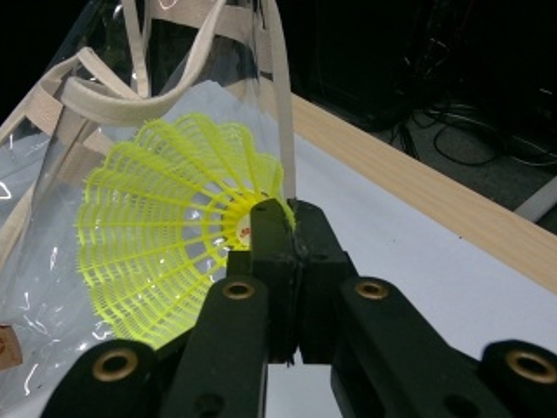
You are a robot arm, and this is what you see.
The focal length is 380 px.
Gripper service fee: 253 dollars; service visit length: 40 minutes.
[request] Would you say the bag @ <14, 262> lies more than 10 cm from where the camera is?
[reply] yes
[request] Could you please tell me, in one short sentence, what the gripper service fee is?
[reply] The gripper service fee is 253 dollars.
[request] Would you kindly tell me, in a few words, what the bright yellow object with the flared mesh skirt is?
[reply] A yellow shuttlecock
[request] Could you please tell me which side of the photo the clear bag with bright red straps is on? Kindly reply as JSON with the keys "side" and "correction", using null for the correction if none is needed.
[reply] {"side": "left", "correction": "The straps on the clear bag are beige, not bright red."}
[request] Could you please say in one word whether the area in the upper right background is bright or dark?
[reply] Dark
